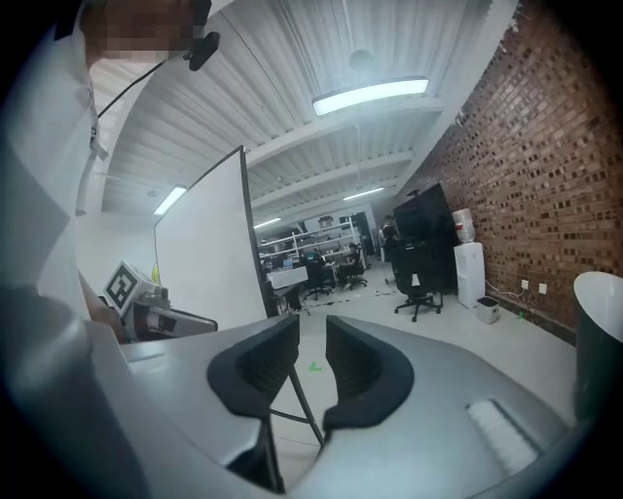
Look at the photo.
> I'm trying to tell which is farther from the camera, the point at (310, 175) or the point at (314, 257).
The point at (314, 257)
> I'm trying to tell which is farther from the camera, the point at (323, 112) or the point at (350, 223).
The point at (350, 223)
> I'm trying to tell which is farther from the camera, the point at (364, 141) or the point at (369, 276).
The point at (369, 276)
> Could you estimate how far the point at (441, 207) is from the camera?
155 cm
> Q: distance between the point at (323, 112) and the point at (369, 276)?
443 cm
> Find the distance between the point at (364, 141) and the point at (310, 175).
141 cm
